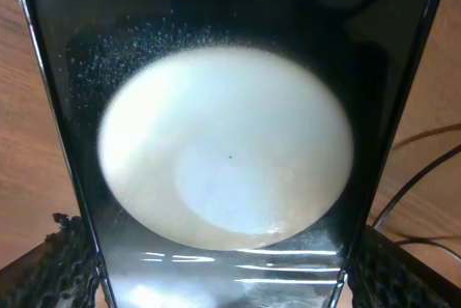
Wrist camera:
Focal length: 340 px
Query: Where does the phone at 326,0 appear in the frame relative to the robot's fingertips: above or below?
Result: above
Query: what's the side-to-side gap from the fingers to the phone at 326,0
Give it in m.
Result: right 0.018
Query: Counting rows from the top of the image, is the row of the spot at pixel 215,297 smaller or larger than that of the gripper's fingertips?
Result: larger
